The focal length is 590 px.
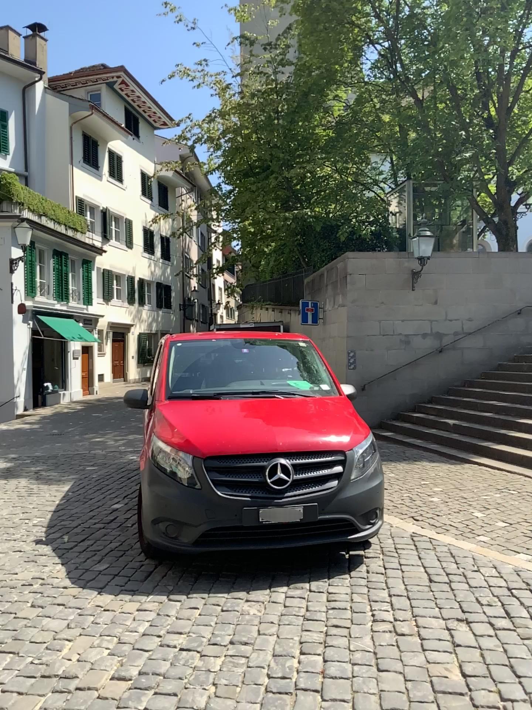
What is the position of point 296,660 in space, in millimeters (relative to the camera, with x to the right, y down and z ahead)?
(148, 1547, 2973)

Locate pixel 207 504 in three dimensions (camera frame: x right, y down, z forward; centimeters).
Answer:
(-41, 105, 408)

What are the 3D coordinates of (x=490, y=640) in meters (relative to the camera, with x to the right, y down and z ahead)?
(1.20, 1.55, 3.17)

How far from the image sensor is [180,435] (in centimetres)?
423

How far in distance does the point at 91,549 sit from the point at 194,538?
0.91 m

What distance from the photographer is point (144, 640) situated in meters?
3.17

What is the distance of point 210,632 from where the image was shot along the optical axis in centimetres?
328

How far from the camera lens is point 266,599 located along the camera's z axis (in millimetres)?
3766

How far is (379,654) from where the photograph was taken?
3010 millimetres

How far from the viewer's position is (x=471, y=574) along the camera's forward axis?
407cm

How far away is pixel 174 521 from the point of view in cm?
430

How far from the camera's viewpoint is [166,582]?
4.09 meters

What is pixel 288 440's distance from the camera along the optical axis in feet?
13.4

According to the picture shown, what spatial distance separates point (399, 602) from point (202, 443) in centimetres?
163
